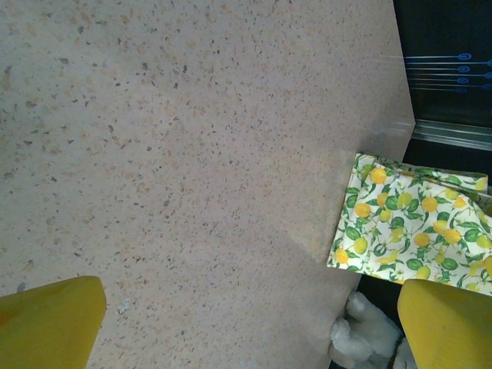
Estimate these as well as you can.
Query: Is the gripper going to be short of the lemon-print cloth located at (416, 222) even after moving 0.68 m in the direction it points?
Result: no
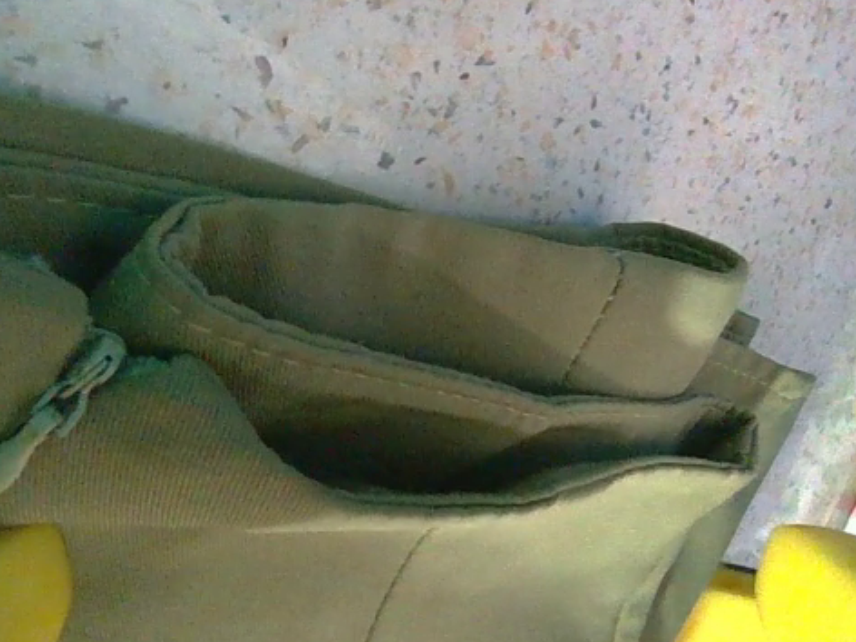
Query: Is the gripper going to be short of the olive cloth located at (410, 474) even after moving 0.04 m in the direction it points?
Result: no
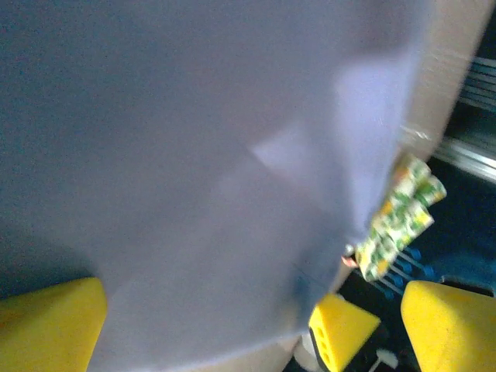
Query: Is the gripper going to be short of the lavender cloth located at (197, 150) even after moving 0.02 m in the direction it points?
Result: yes
